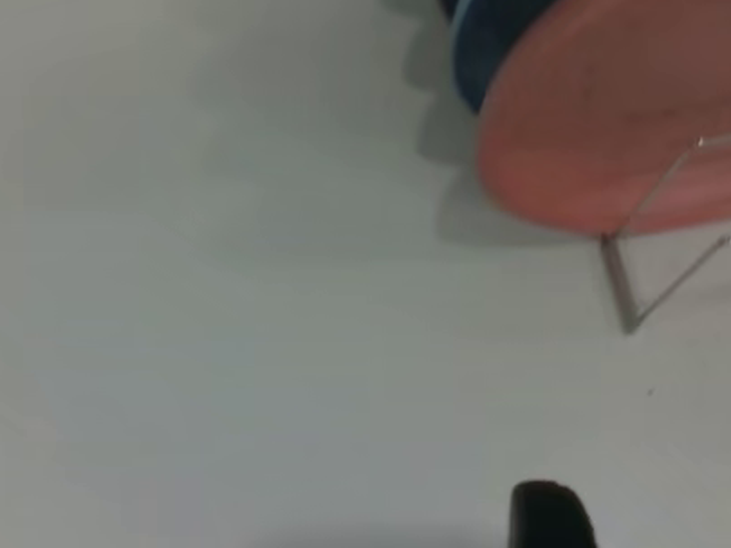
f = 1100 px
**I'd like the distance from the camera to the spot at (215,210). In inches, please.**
19.2 inches.

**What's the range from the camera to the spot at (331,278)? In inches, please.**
18.8 inches.

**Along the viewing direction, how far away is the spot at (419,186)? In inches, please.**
19.1 inches.

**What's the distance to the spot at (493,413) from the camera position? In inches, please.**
17.9 inches.

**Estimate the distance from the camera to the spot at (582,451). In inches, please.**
17.6 inches.

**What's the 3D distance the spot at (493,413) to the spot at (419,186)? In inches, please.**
4.2 inches.

